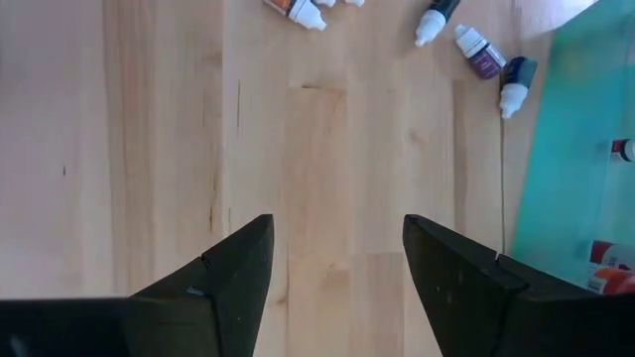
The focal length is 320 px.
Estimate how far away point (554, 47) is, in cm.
27.2
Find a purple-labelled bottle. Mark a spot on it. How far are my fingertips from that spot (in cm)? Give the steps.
Where the fingertips would meet: at (347, 232), depth ≈ 10.9 cm
Purple-labelled bottle: at (488, 62), depth ≈ 24.4 cm
Ahead = object depth - fingertip depth = 24.4 - 10.9 = 13.5 cm
Right of the fingertips ≈ 12.1 cm
Down from the fingertips ≈ -10.6 cm
Straight-line distance = √(ahead² + right² + down²) = √(13.5² + 12.1² + (-10.6)²) = 21.0 cm
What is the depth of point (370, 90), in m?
0.243
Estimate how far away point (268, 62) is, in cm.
22.9
